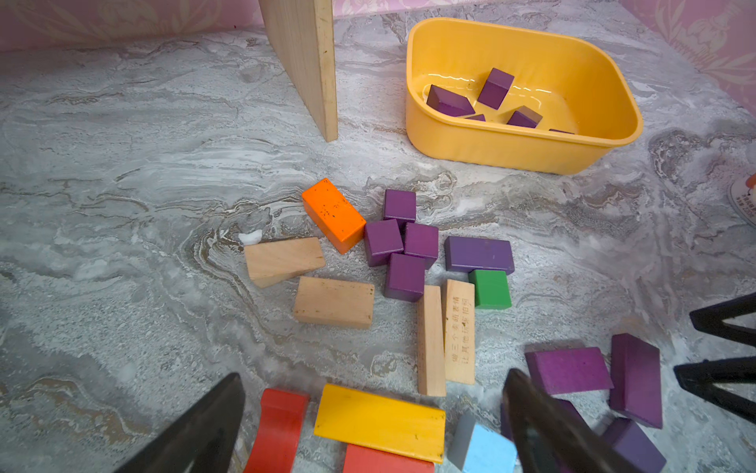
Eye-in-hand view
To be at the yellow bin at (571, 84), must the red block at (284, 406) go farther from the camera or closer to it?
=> Farther
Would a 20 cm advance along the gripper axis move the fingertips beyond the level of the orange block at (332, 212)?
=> Yep
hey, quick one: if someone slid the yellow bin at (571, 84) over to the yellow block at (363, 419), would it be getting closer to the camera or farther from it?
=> Closer
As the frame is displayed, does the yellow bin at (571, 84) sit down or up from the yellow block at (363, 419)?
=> Up
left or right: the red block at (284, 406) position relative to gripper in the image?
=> Left
